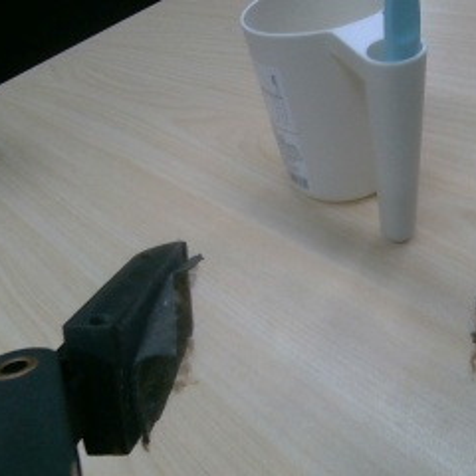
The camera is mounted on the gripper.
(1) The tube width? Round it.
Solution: 2 cm
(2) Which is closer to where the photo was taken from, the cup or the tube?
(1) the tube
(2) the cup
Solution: 1
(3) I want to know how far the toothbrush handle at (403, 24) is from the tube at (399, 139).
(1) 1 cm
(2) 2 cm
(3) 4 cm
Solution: 3
